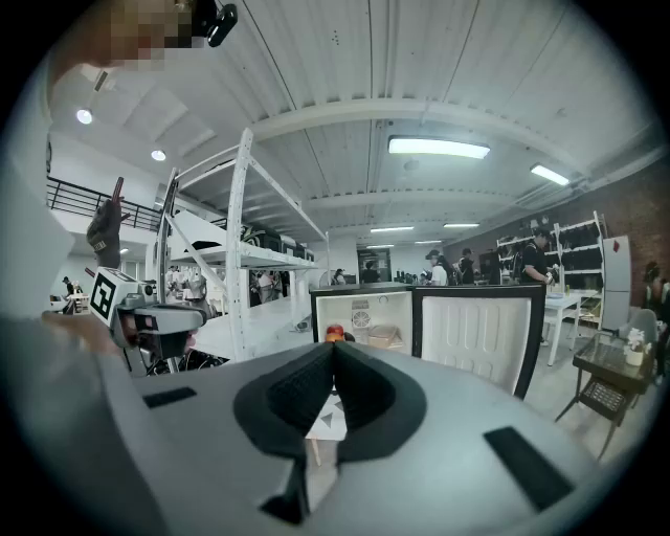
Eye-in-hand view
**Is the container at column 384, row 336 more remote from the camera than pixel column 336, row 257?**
no

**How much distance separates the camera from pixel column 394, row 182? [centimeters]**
The camera is 258cm from pixel column 394, row 182.

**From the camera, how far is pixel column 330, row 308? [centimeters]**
Roughly 81cm.

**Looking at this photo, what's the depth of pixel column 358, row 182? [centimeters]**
Looks like 259cm.

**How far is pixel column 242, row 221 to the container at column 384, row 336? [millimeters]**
About 1483mm apart.

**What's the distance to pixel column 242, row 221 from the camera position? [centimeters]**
About 134cm.

